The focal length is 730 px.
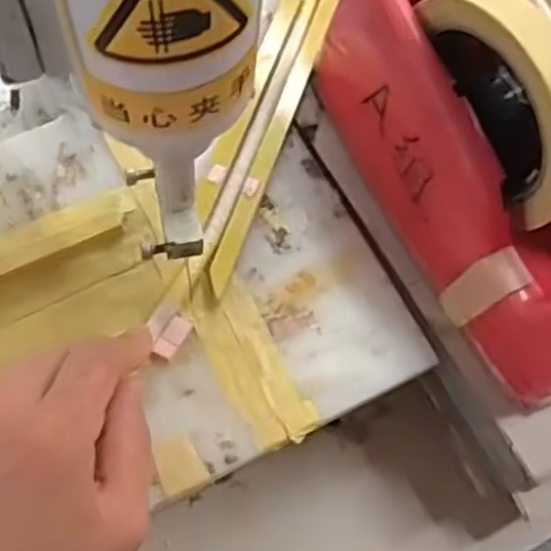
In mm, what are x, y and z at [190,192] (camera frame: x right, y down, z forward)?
(-35, -34, 297)

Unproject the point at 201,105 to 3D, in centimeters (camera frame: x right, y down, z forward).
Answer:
(-2.1, -4.8, 20.3)

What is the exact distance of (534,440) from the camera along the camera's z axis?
0.337 m

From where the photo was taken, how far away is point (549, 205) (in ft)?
0.967

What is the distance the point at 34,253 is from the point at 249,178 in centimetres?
11.2

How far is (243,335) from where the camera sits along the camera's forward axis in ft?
1.126

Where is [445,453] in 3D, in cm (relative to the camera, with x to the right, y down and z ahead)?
(8.8, 9.2, 38.9)

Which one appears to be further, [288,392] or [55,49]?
[288,392]

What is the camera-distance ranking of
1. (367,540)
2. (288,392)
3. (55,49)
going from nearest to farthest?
(55,49), (288,392), (367,540)

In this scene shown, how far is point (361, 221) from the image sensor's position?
36.8 cm

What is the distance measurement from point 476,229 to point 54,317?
0.634ft

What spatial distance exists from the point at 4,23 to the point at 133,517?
0.187 m

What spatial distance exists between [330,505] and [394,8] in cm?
24.5

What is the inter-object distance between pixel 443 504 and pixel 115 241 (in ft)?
0.700

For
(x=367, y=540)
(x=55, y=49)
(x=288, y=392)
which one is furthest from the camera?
(x=367, y=540)

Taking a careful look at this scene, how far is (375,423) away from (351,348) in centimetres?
6.9

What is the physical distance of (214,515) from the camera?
37.6 cm

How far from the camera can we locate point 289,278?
0.355 m

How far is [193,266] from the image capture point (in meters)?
0.344

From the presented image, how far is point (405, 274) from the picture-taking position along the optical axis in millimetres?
360

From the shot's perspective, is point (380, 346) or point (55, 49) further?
point (380, 346)

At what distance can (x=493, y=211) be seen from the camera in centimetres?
30.1

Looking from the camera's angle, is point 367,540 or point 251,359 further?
point 367,540
